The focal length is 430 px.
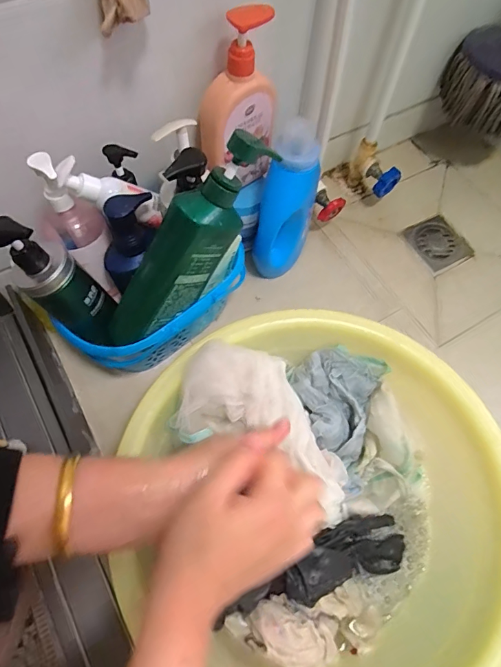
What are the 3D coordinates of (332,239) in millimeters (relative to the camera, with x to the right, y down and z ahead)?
(143, -165, 746)

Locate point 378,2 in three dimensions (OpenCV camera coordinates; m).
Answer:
(0.173, -0.448, 0.575)

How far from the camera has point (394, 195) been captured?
81.2 cm

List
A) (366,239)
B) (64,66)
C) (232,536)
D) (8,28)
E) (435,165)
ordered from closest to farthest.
1. (232,536)
2. (8,28)
3. (64,66)
4. (366,239)
5. (435,165)

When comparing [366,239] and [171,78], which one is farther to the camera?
[366,239]

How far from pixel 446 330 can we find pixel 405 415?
230mm

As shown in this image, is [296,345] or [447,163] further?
[447,163]

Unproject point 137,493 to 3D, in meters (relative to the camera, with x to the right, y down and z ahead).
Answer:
(-0.077, 0.110, 0.291)

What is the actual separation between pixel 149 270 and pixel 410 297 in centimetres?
44.2

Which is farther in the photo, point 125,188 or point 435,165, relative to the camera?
point 435,165

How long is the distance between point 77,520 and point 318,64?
0.591 m

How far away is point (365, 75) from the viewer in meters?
0.668

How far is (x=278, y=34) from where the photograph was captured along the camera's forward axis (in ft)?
1.741

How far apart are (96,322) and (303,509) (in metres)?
0.344

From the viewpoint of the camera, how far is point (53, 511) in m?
0.266

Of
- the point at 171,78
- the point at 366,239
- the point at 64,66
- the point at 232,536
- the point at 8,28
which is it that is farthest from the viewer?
the point at 366,239

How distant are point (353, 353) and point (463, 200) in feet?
1.661

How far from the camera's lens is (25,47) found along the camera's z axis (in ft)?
1.368

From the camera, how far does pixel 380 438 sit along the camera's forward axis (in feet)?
1.601

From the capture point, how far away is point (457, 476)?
22.60 inches

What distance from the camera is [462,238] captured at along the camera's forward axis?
0.776m

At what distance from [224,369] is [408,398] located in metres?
0.233

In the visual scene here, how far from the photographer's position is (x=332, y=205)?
68.7 cm
